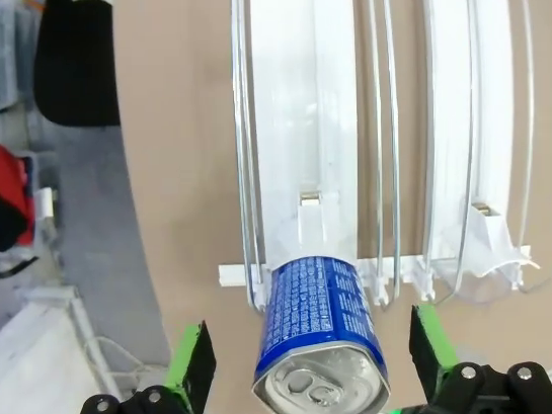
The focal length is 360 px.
<question>Which is farther out, the point at (86, 8) or the dispenser near (285, 111)?</question>
<answer>the point at (86, 8)</answer>
<question>What distance separates the blue-and-white can near (319, 314) from the camera? In cm, please.</question>
<answer>13.6 cm</answer>
<question>Which of the point at (83, 292) and the point at (292, 301) is at the greater distance from the camera?</question>
<answer>the point at (83, 292)</answer>
<question>is the camera less than 48 cm away from the point at (292, 85)
Return a boolean.</question>
<answer>true</answer>
<question>Is the camera more than 10 cm away from the point at (161, 141)? Return a boolean.</question>
<answer>true</answer>
<question>How much distance separates the camera from the point at (41, 22)? In cm, please.</question>
<answer>66.6 cm</answer>
<question>So how far away from us is the point at (146, 383) in this picture? In cm, please.</question>
<answer>142.8 cm</answer>
